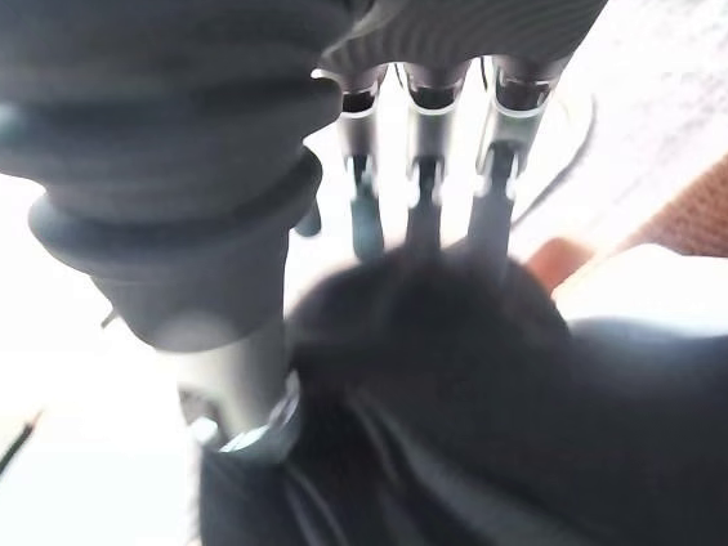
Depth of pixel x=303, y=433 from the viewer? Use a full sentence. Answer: In this image, the depth of pixel x=303, y=433 is roughly 10.5 cm.
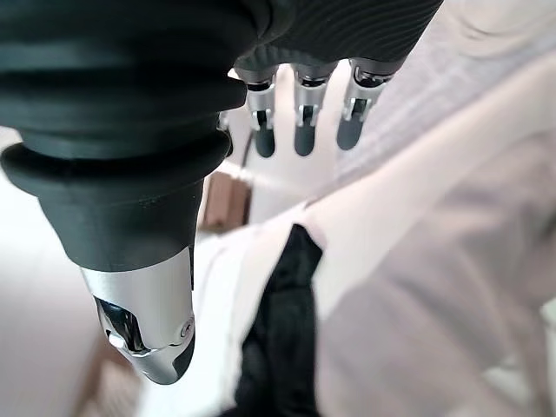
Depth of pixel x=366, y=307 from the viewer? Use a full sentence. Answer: In this image, the depth of pixel x=366, y=307 is roughly 34.4 cm.
